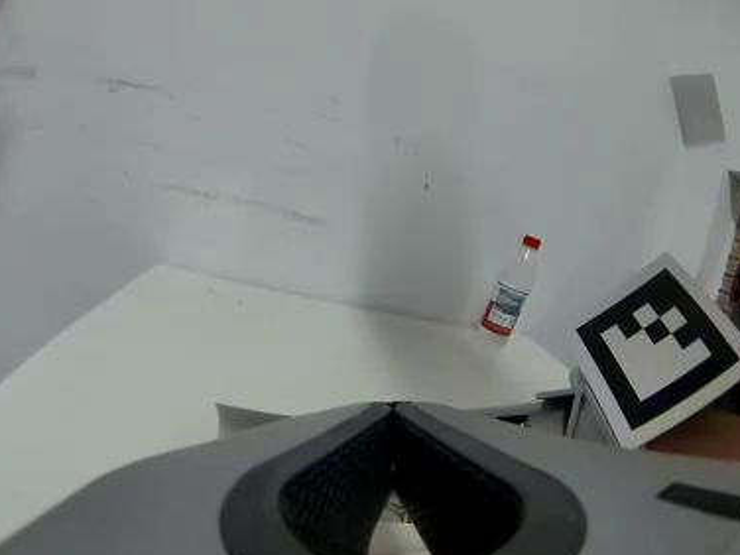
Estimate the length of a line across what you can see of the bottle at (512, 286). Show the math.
True span ≈ 20.3 cm
Edge pixels: (493, 334), (534, 236)
Apparent span = √((534 - 493)² + (334 - 236)²) = 106 px
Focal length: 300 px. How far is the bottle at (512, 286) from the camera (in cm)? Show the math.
Distance from the camera = focal length × true span / apparent span = 300 × 20.3 / 106 = 57.5 cm
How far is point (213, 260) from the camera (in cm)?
49.0
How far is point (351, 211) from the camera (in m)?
0.53
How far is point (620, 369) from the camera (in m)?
0.10
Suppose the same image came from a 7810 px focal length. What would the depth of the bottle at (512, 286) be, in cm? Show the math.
Distance from the camera = focal length × true span / apparent span = 7810 × 20.3 / 106 = 1495.7 cm
